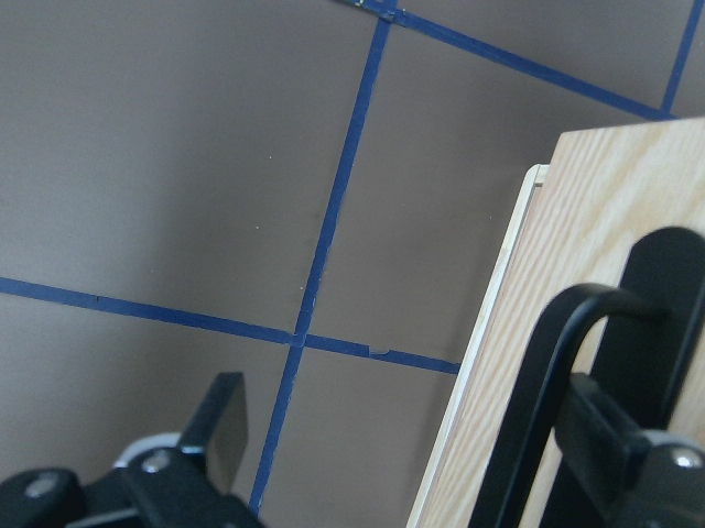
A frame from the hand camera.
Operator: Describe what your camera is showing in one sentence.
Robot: A black handle on a pale wooden panel is at the right beside black gripper fingers, with a grey surface crossed by lines of blue tape behind them.
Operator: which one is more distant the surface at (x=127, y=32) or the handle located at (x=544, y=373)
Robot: surface at (x=127, y=32)
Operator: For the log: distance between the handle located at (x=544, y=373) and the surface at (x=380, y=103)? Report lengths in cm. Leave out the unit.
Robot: 26.1
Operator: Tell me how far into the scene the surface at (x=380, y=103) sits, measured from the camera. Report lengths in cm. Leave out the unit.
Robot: 35.3
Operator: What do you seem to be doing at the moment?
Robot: I seem to be reaching for or gripping a black handle on a wooden panel, perhaps to open it.
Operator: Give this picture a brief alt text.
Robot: Gripper at a wooden panel's black handle
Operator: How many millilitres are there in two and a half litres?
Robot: There are 2,500 millilitres in two and a half litres.
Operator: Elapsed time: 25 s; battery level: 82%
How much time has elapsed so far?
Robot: 25 seconds have elapsed.
